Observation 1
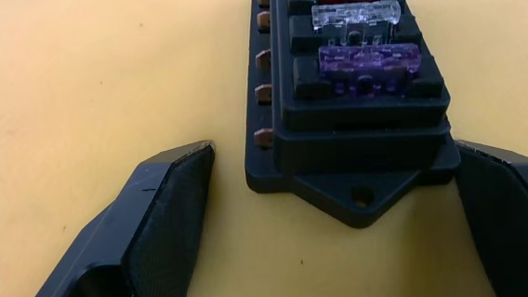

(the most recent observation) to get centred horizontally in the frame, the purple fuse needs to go left.
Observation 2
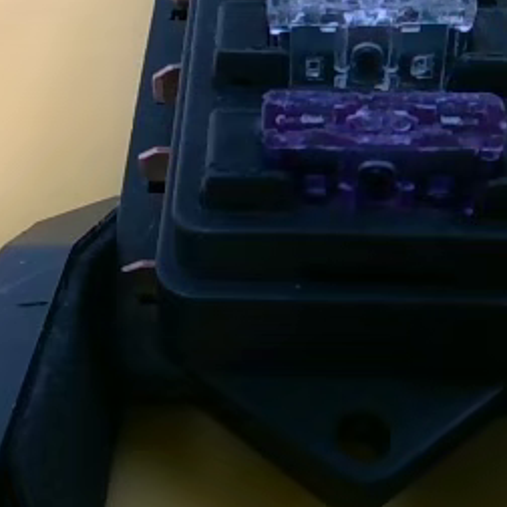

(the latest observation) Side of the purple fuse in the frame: right.
